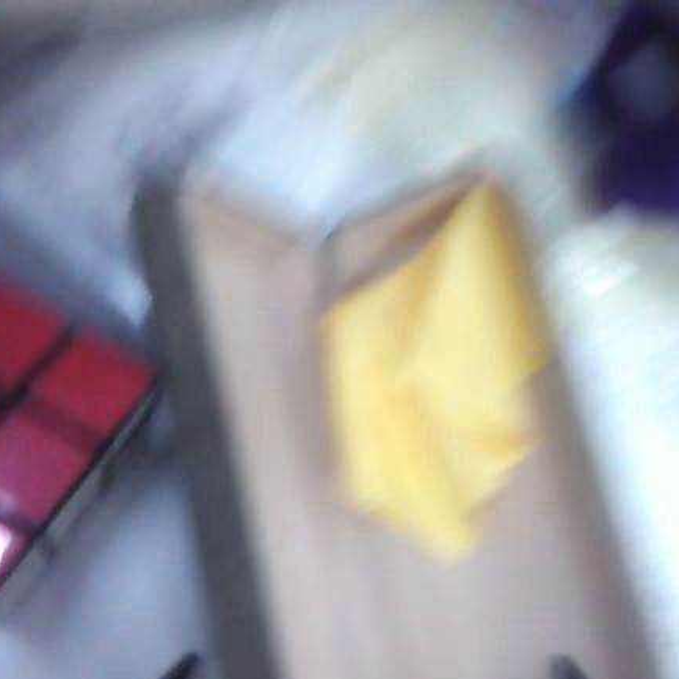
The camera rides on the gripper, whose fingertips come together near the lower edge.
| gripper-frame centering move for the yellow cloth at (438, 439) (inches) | right: 0.2; down: 1.1 |
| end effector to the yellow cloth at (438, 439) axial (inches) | 3.8 |
